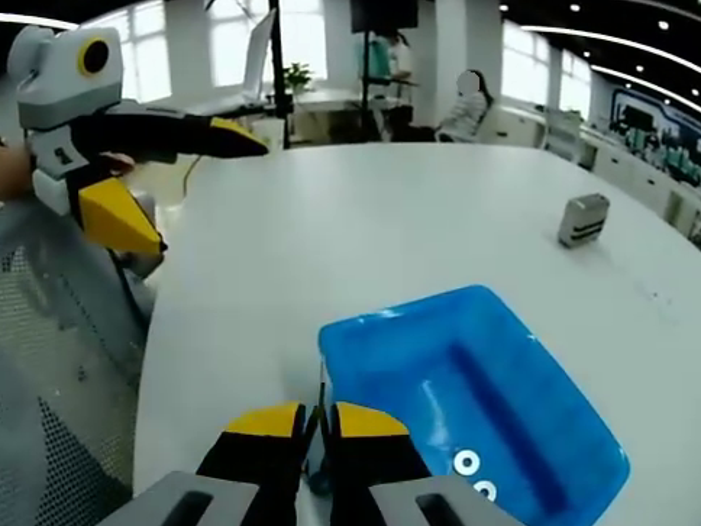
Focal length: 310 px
Input: Need depth of the container at 426,348 from the camera. Reply in plain English.
Output: The container at 426,348 has a depth from the camera of 0.204 m.
Input: camera to the washers at 475,467 distance pls
Reply in plain English.
Output: From where the picture was taken, the washers at 475,467 are about 0.138 m away.
Input: Check which of point 304,218 and point 180,402 is farther from the camera. Reply in plain English.
Output: Between point 304,218 and point 180,402, the more distant from the lens is point 304,218.
Input: Can you tell me which is farther away, point 465,107 or point 60,347? Reply in plain English.
Output: Comparing point 60,347 and point 465,107, the more distant object is point 465,107.
Input: Point 380,313 — depth? Reply in plain English.
Output: The distance between the camera and point 380,313 comes out to 0.178 m.
Input: Range to point 341,23? Reply in plain English.
Output: As far as I can tell, point 341,23 is 3.291 m from the camera.
